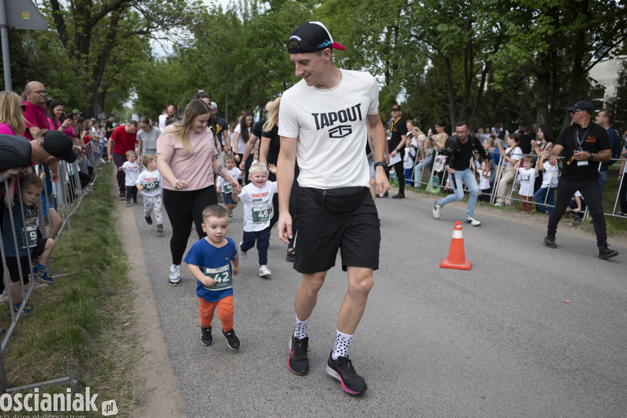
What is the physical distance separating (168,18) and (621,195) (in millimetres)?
20832

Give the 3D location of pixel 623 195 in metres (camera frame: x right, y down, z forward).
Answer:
(5.83, -0.26, 9.74)

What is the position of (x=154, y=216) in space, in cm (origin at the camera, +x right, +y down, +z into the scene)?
(-313, 15, 1018)

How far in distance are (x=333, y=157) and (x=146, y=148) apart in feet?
28.7

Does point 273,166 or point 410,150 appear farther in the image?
point 410,150

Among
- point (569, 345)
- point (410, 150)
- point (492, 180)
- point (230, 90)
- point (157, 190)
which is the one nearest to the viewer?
point (569, 345)

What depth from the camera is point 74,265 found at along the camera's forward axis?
18.8 ft

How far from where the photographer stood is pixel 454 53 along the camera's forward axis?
24475 millimetres

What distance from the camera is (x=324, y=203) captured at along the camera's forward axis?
3.28 metres

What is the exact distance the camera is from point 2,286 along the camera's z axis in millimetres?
4190

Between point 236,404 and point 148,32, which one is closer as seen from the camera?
point 236,404

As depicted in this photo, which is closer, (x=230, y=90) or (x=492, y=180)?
(x=492, y=180)

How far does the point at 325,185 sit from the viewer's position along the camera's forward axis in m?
3.31

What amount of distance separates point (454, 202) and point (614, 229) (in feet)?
13.0

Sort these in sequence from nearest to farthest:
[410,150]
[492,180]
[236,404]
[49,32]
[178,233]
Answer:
[236,404], [178,233], [492,180], [410,150], [49,32]

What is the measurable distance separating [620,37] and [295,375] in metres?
18.9

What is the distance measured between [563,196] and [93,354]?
6.31 m

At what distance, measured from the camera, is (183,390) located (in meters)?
3.42

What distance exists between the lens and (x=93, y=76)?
30.9 meters

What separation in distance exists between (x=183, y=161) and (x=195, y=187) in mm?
287

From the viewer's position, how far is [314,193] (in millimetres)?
3331

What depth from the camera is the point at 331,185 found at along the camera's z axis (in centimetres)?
330
